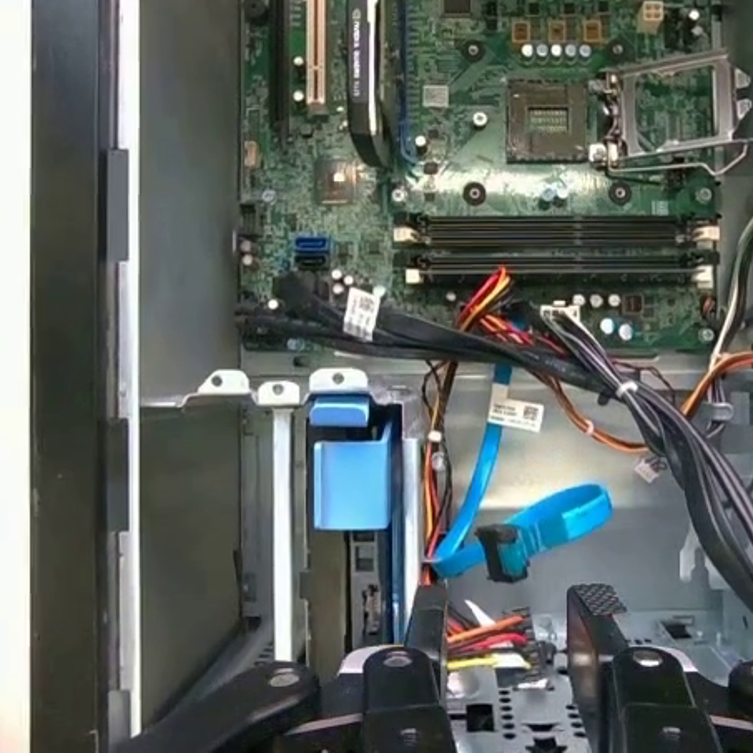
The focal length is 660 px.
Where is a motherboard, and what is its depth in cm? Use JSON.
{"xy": [433, 108], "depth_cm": 34.2}
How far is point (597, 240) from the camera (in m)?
0.33
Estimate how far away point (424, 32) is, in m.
0.34
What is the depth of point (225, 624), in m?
0.31
